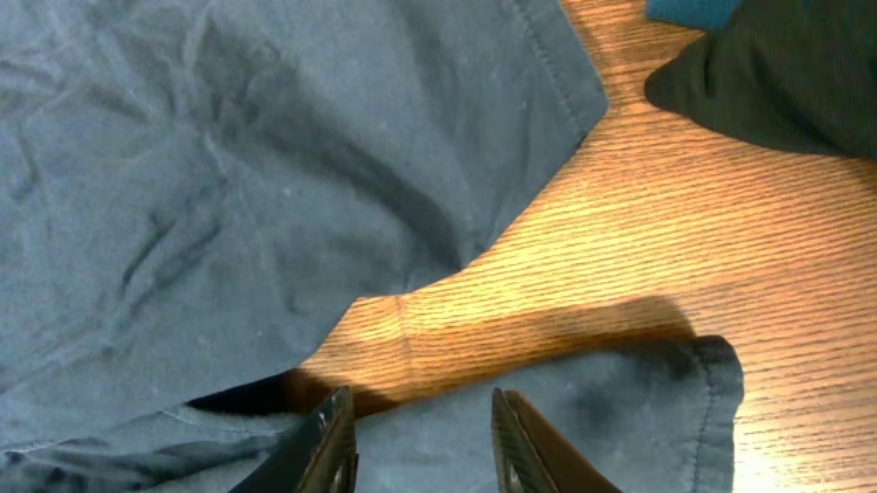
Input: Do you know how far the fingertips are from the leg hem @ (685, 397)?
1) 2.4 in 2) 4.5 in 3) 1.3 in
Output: 2
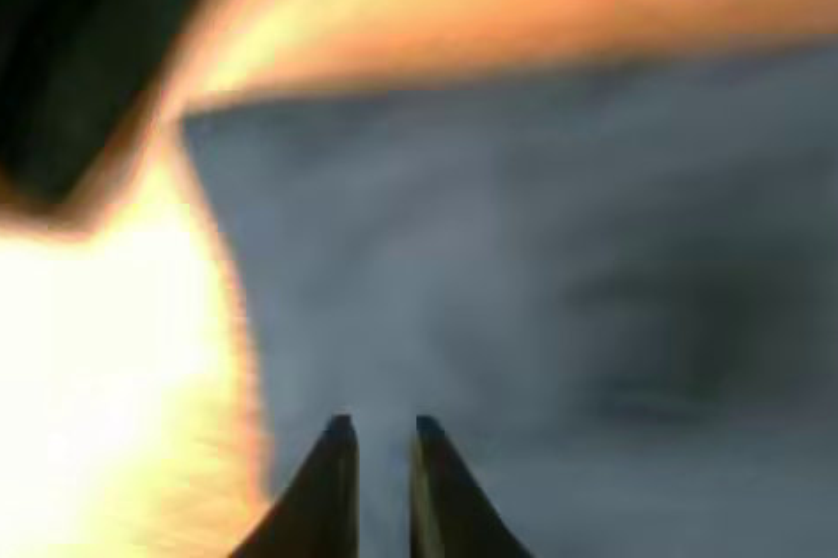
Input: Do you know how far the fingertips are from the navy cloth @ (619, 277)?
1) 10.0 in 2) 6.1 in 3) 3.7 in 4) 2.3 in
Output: 3
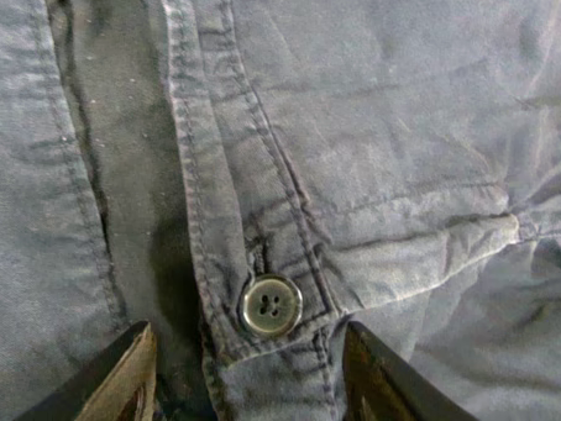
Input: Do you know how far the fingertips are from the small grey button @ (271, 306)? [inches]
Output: 0.6 in
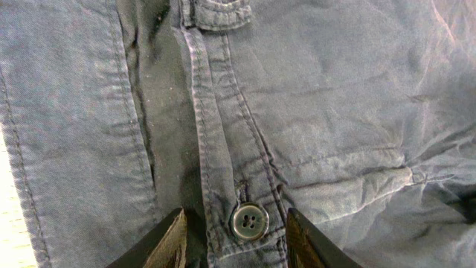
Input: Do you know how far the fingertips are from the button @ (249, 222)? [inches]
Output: 0.7 in
